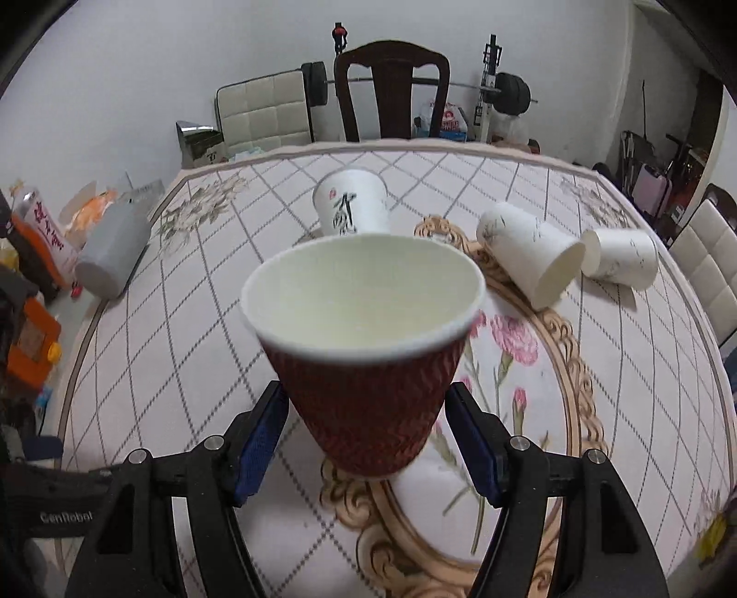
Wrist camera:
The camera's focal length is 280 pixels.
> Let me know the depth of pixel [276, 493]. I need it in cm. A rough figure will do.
Maybe 15 cm.
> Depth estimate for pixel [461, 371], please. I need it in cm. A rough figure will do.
I'd estimate 19 cm.
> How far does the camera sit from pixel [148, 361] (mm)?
The depth is 202 mm.
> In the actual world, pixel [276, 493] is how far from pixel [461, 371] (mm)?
151 mm
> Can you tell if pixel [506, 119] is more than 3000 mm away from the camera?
No
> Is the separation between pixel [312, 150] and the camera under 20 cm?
No
